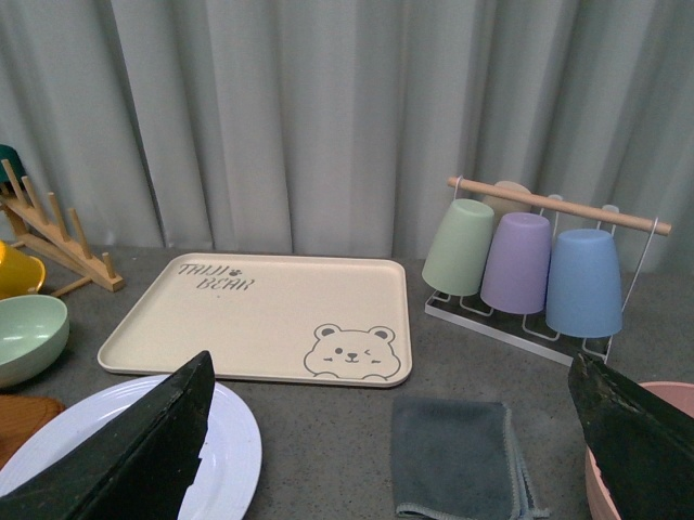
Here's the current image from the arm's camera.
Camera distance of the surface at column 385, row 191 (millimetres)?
701
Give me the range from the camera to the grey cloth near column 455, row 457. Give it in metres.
0.400
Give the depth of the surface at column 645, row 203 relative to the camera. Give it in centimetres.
68.4
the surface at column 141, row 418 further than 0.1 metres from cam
no
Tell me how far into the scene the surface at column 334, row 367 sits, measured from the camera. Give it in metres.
0.515
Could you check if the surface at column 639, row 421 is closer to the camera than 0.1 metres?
yes
